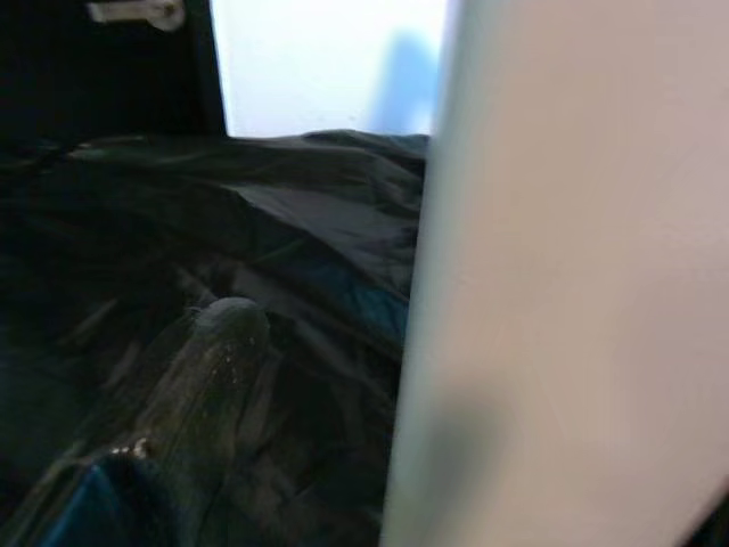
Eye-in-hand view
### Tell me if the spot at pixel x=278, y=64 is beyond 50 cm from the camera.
Yes.

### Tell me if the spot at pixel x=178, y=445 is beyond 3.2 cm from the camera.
Yes.

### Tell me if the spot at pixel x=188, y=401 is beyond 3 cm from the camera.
Yes.

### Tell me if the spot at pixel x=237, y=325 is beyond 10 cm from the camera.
No.

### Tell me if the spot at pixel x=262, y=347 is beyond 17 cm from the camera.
No.

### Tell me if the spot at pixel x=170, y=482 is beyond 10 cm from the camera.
No.

